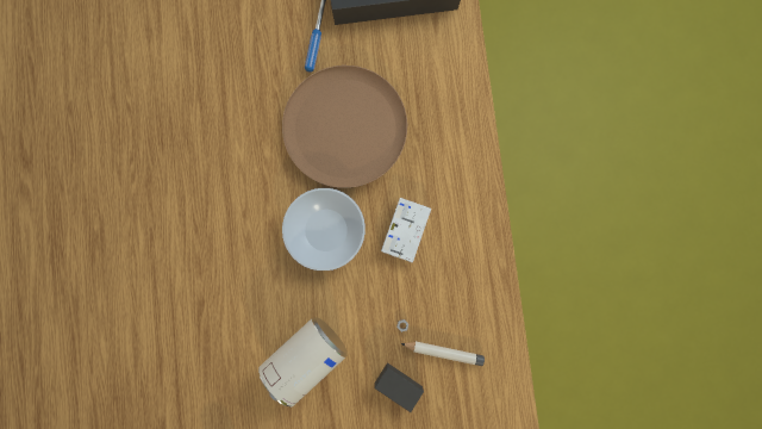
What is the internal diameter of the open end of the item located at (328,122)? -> approx. 7.6 inches
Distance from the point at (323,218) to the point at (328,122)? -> approx. 6.1 inches
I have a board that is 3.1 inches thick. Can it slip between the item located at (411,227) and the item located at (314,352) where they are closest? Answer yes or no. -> yes
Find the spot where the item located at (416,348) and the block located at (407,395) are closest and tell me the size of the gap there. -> approx. 1.4 inches
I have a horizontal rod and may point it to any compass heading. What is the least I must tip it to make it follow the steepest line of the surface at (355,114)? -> approx. 0°
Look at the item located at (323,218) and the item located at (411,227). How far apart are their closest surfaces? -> approx. 1.3 inches
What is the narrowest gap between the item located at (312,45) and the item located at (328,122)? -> approx. 0.4 inches
